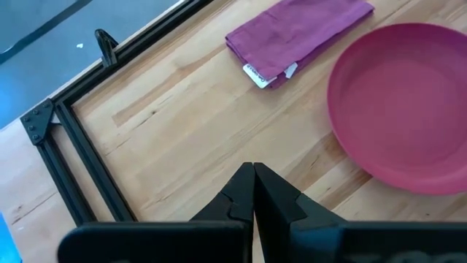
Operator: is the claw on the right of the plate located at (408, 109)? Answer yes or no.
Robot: no
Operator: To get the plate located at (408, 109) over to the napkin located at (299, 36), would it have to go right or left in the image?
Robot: left
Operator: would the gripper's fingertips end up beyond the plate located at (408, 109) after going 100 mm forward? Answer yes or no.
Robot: no
